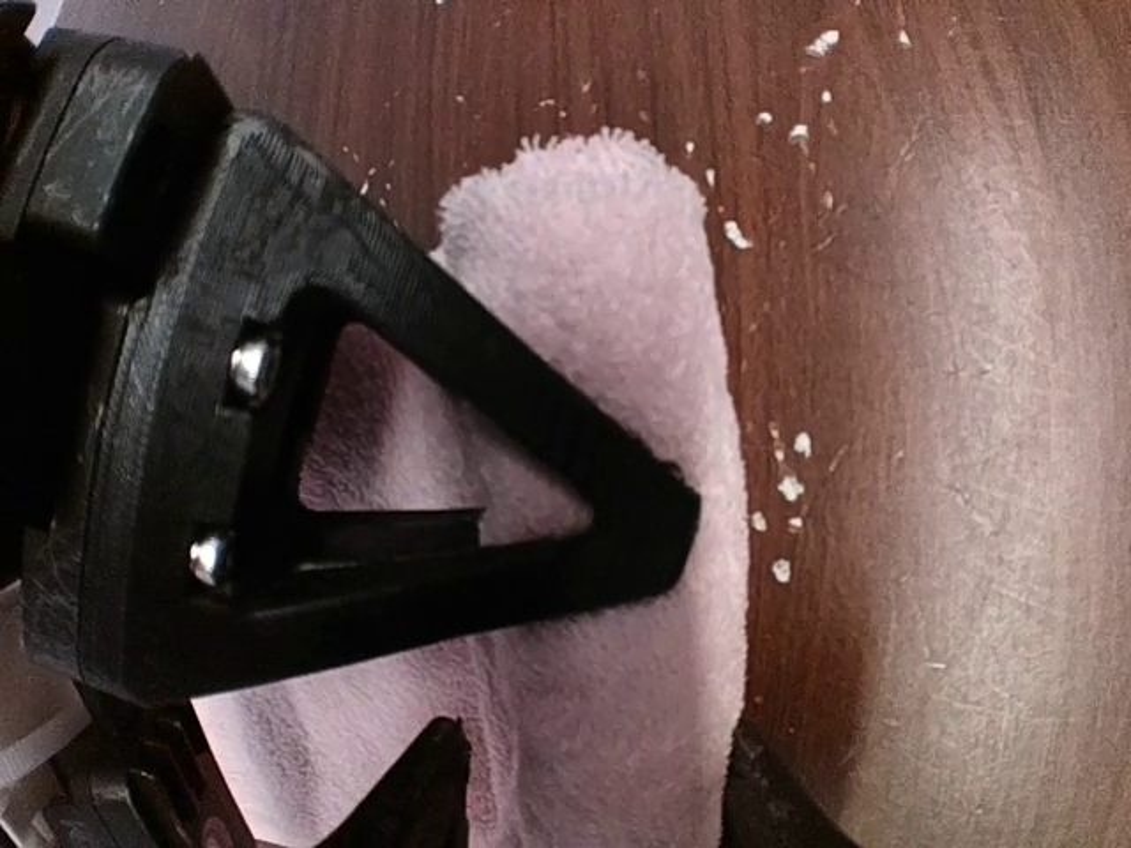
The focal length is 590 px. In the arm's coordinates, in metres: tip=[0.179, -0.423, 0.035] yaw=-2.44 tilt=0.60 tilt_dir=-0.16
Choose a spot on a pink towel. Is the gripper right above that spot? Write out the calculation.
Pink towel: at (598, 716)
Going straight down, the gripper lands at: (617, 717)
Gap right in the picture ≈ -0.004 m
Gap up in the picture ≈ 0.000 m
Picture right, in the arm's axes = (cos(yaw), sin(yaw)) = (cos(-2.44), sin(-2.44)) = (-0.764, -0.645)
Picture up, in the arm's axes = (-sin(yaw), cos(yaw)) = (0.645, -0.764)
Move = gap right · picture right + gap up · picture up = -0.004 · (-0.764, -0.645) + 0.000 · (0.645, -0.764) = (0.003, 0.003) m
Goal = tip + move = (0.179, -0.423) + (0.003, 0.003) = (0.182, -0.420) m
Length of the move = √(0.003² + 0.003²) = 0.004 m
Lined up (within 0.02 m)? 0.004 < 0.02, so yes
